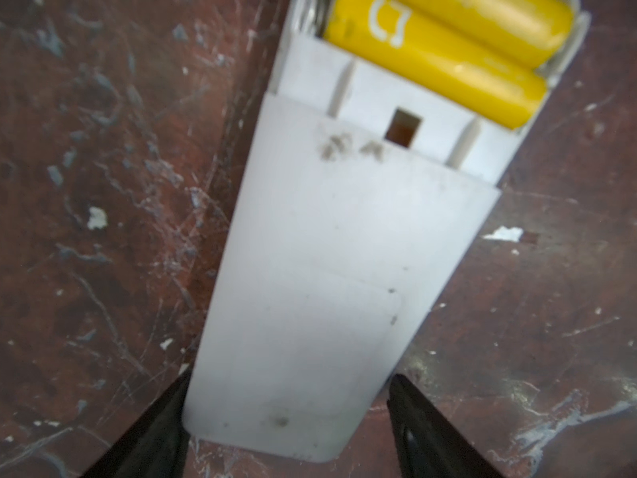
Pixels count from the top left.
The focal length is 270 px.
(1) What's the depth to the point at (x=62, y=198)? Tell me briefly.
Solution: Roughly 0.06 meters.
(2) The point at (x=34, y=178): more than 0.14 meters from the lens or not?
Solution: No.
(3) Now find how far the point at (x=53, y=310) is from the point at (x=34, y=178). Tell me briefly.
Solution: ~0.04 meters
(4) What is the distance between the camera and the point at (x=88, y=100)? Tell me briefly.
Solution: Looks like 0.06 meters.
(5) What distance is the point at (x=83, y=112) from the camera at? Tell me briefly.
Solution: Approximately 0.06 meters.
